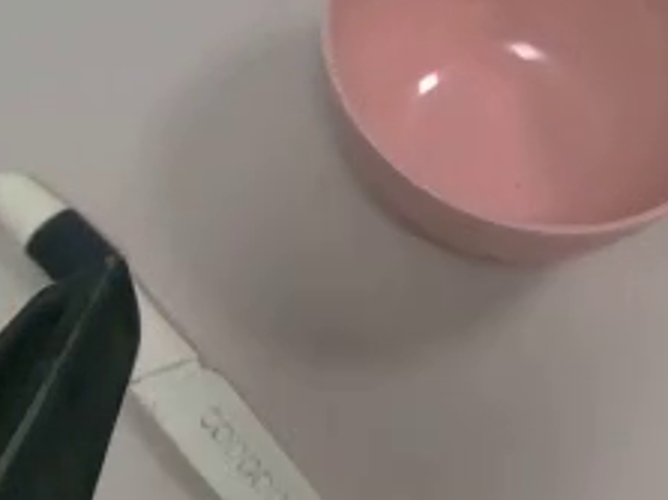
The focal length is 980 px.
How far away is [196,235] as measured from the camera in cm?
36.2

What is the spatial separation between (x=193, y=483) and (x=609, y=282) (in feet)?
0.560

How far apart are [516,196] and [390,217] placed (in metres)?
0.049

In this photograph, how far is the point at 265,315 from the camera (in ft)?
1.148

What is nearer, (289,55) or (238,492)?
(238,492)

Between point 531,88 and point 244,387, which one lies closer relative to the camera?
point 244,387

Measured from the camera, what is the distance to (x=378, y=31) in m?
0.360

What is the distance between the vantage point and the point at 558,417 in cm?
34.3

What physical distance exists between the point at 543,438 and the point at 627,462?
32mm

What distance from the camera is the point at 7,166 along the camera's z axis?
36.9 centimetres

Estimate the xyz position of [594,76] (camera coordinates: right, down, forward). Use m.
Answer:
(0.102, -0.067, 0.378)

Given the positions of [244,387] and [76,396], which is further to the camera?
[244,387]

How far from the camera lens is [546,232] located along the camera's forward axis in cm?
29.4

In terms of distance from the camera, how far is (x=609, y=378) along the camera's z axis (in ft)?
1.150

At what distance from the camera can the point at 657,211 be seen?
299 millimetres

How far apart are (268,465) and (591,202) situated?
0.508ft

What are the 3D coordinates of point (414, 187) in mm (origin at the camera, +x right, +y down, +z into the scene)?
(25, -19, 302)
